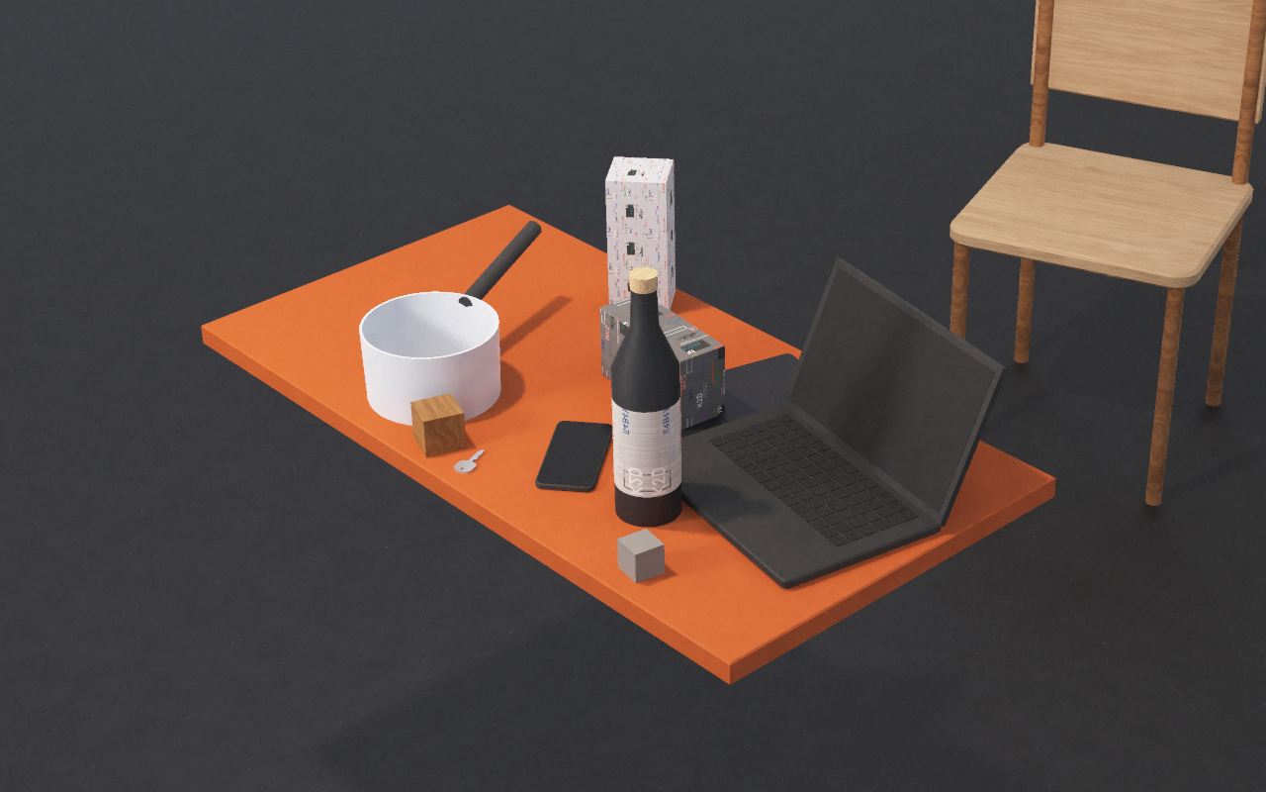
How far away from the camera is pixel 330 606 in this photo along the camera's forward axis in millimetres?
3919

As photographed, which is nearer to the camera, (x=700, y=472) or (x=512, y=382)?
(x=700, y=472)

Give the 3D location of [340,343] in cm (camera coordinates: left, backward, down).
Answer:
(37.6, -301.2, -6.8)

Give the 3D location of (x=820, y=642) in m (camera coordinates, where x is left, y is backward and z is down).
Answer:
(-0.304, -3.804, 0.399)

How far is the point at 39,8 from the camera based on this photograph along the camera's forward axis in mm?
6342

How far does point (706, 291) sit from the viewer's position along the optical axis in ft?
15.928

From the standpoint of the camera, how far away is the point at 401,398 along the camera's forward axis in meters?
2.815

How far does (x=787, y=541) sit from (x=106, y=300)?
265.2 cm

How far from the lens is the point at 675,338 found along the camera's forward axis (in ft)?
9.208

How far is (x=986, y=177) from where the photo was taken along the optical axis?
5.297 meters

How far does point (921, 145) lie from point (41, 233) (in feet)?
6.596

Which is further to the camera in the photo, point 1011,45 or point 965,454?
point 1011,45

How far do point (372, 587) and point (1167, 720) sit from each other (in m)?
1.325

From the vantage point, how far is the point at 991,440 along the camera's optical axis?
14.201 ft

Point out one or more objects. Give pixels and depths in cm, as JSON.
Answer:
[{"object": "pot", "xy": [435, 337], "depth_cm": 295.2}, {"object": "bottle", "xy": [646, 414], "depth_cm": 255.5}]

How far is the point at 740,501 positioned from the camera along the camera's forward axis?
2.647 m

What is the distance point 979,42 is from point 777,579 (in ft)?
12.184

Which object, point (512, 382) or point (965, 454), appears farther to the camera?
point (512, 382)
